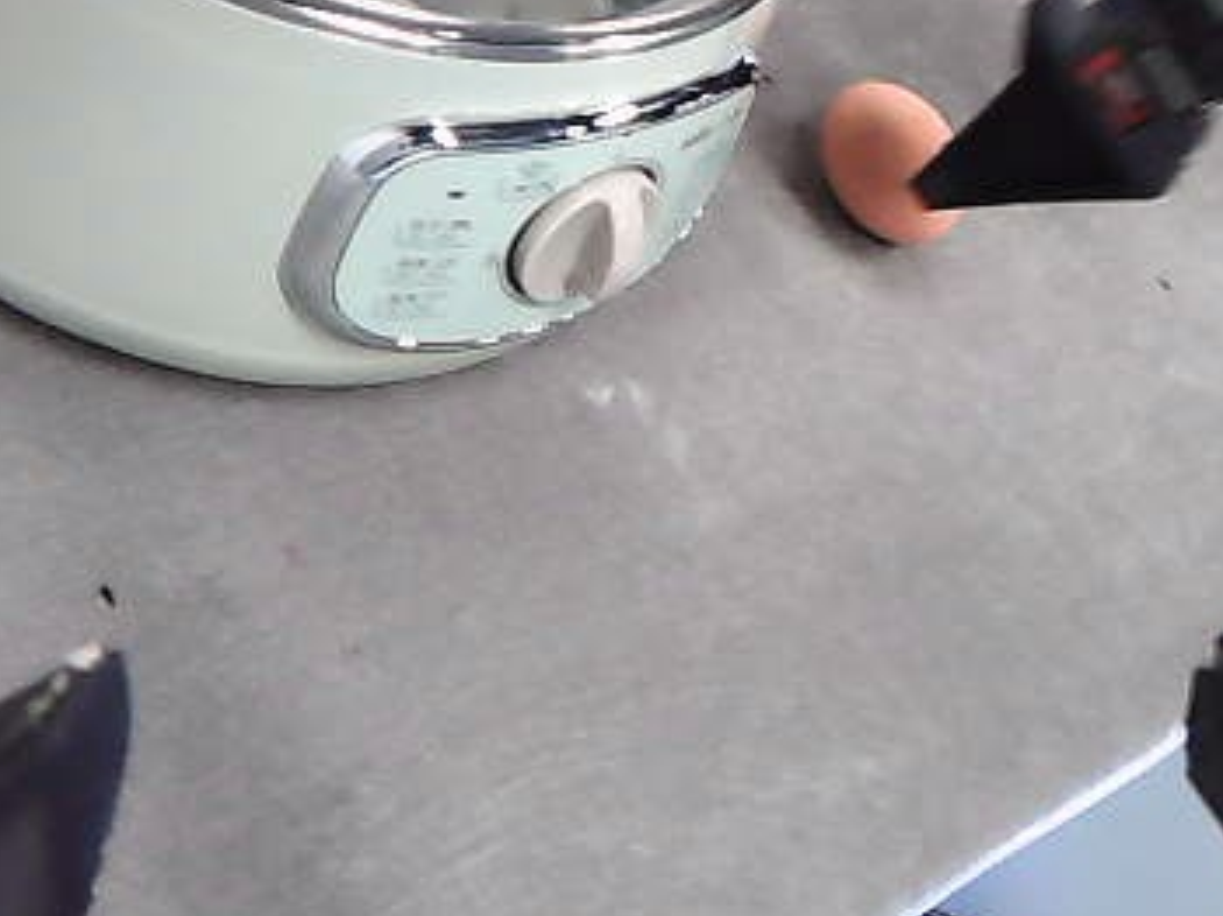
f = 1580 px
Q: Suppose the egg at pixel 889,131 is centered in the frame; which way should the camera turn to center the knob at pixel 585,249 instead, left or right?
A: Left.
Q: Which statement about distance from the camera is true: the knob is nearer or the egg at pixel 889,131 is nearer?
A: The knob is nearer.
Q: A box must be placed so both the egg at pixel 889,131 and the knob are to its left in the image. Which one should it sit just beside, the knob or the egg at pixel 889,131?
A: The egg.
